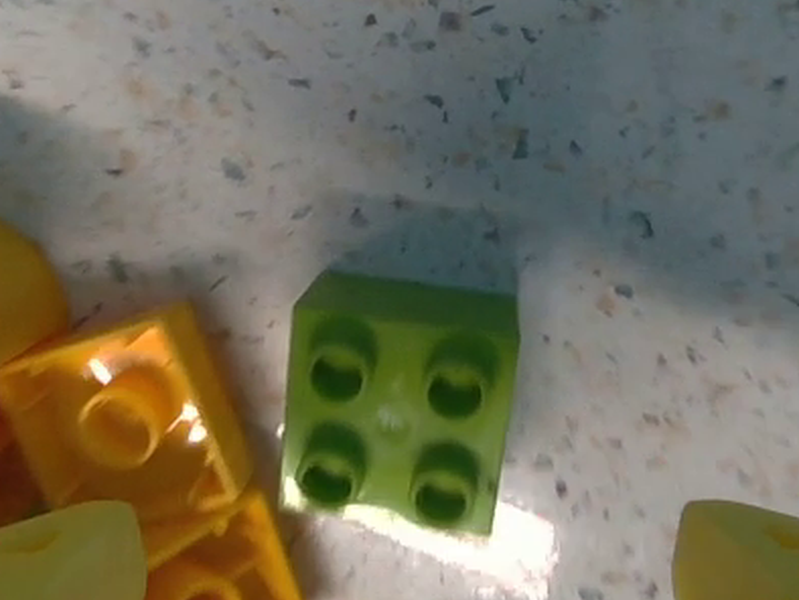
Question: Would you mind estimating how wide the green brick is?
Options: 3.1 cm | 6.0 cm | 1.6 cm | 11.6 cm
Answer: 3.1 cm

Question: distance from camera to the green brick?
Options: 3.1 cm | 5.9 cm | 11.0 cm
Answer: 11.0 cm

